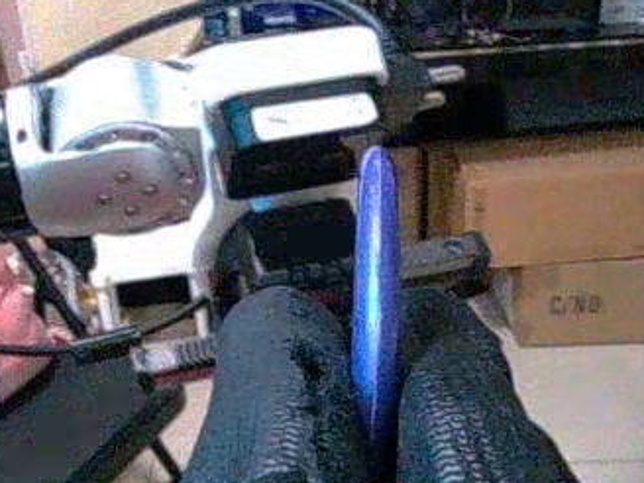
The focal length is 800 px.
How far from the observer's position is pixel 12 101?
0.928ft

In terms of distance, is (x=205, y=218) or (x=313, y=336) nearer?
(x=313, y=336)

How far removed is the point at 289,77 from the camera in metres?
0.247

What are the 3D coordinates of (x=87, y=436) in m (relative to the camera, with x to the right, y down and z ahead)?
(-0.279, 0.233, 0.925)

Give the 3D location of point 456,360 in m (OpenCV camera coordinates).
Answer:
(0.013, 0.012, 0.077)

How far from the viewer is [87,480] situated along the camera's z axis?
35.20 inches

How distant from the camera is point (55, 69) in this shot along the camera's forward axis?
0.310 m

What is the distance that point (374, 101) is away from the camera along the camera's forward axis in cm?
24.5

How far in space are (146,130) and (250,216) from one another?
48 millimetres

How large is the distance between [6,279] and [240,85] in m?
0.792

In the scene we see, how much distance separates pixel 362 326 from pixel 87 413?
3.108 feet

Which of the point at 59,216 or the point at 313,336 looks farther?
the point at 59,216

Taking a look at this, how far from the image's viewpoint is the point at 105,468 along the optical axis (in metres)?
0.912

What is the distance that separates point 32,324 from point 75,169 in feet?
2.506

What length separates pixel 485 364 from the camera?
0.078m

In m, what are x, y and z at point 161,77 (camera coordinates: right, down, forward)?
(-0.058, -0.059, 0.282)

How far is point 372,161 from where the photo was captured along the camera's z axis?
105 mm

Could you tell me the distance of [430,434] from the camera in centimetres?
6.8

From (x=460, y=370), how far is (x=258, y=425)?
2.1cm

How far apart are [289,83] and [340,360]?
18.1 cm
